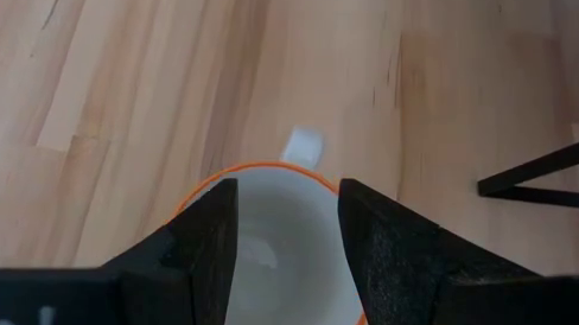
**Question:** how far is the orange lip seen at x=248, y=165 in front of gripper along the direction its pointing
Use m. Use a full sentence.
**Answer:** Projected onto the approach axis, the distance from the fingertips to the orange lip seen at x=248, y=165 comes to 0.05 m.

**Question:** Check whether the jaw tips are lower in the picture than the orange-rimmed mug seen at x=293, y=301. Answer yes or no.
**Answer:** No.

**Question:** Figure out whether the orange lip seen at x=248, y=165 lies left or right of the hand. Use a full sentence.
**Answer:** In this image, the orange lip seen at x=248, y=165 sits on the gripper's left.

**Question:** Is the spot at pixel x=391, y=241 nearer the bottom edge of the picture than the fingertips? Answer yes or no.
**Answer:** Yes.

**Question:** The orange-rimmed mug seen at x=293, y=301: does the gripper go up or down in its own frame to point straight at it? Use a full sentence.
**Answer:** To aim directly at the orange-rimmed mug seen at x=293, y=301, the end effector must shift, in its own frame, down.

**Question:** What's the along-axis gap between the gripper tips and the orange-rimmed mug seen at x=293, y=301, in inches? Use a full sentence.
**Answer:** The gripper's remaining advance to be level with the orange-rimmed mug seen at x=293, y=301 is 1 in.

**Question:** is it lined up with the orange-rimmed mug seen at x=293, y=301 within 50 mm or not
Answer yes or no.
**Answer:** No.

